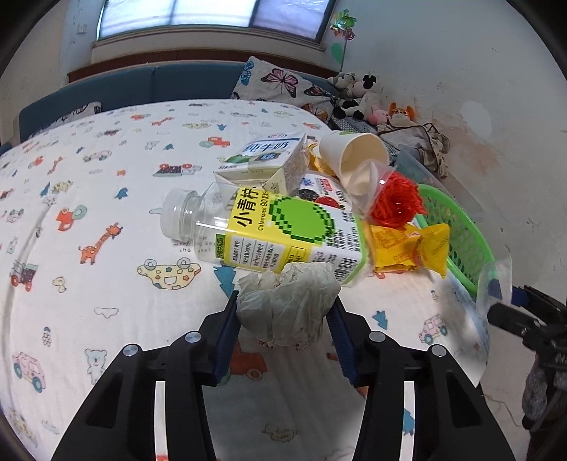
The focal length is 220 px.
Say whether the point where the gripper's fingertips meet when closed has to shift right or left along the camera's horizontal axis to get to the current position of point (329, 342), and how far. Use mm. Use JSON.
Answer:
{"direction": "right", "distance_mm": 34}

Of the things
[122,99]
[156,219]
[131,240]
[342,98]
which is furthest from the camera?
[342,98]

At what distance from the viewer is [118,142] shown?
24.4 centimetres

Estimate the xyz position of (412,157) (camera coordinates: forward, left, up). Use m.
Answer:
(0.713, -0.518, 0.334)

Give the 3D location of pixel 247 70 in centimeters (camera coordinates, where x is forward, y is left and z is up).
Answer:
(88.9, 19.0, 91.2)

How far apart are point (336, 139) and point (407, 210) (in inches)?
4.50

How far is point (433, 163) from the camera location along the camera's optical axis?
0.829 m

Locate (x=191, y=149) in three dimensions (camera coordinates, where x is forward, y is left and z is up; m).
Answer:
(0.264, 0.127, 0.128)

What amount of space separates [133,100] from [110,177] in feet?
3.521

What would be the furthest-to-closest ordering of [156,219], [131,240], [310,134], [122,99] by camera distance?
1. [122,99]
2. [310,134]
3. [156,219]
4. [131,240]

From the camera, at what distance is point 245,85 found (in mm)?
916

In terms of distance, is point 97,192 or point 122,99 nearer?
point 97,192

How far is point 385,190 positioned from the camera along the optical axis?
18.3 centimetres

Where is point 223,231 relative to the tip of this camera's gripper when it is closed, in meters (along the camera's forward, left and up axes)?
(0.004, 0.037, 0.041)

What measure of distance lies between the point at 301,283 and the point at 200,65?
127.4 centimetres

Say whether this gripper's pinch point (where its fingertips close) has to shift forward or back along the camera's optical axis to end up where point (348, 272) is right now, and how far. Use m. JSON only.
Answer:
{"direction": "forward", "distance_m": 0.026}

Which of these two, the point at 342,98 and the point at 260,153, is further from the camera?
the point at 342,98

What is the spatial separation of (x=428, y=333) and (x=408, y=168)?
0.809 meters

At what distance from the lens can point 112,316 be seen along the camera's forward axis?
112 millimetres

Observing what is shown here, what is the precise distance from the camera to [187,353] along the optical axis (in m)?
0.064

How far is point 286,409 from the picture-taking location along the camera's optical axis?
107 mm

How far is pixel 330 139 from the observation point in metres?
0.244

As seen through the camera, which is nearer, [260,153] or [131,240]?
[131,240]

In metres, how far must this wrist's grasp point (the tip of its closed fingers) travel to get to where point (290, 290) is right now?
0.027

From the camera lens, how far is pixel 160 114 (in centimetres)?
33.2

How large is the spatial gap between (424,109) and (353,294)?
123.6 cm
